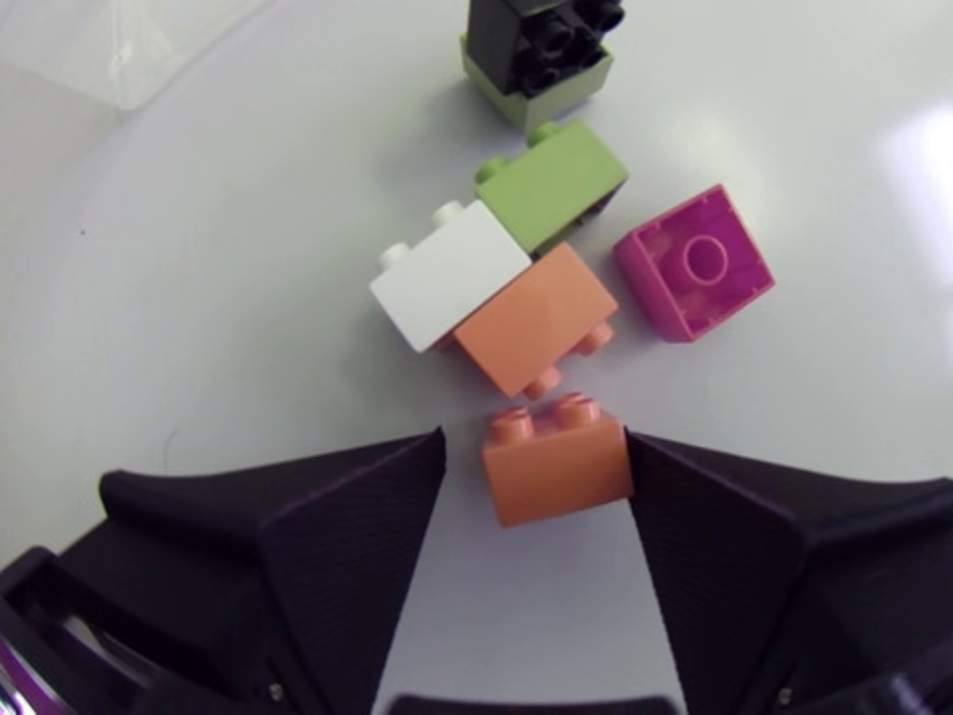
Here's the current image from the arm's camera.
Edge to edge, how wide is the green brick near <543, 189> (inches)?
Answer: 0.8 inches
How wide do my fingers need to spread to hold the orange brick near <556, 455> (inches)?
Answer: 1.2 inches
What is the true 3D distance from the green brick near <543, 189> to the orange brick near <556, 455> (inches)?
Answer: 2.3 inches
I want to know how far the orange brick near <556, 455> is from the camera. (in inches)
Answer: 3.8 inches
